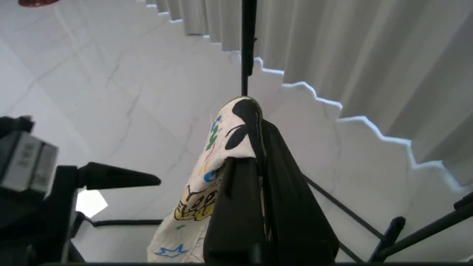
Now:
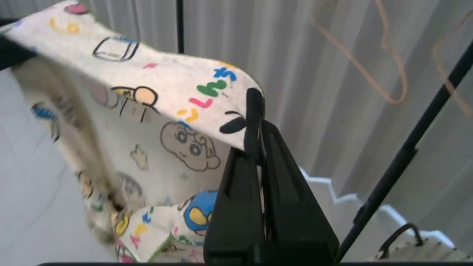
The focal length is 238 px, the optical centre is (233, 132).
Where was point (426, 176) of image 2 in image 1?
out of view
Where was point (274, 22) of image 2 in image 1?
out of view
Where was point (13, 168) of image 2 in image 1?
[91, 105]
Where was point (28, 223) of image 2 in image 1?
[107, 156]
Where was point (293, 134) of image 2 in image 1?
[374, 85]
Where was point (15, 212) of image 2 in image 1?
[96, 144]
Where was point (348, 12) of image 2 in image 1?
out of view
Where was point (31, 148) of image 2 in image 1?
[103, 86]
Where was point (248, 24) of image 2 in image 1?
out of view
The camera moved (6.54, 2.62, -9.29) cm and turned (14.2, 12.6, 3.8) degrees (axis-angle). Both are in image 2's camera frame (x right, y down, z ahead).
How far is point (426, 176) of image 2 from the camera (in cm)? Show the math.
Same point in image 1: out of view, so can't triangulate
Depth by eye ≈ 104.8 cm
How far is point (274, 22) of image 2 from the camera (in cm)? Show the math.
Same point in image 1: out of view, so can't triangulate
Depth by eye ≈ 115.9 cm
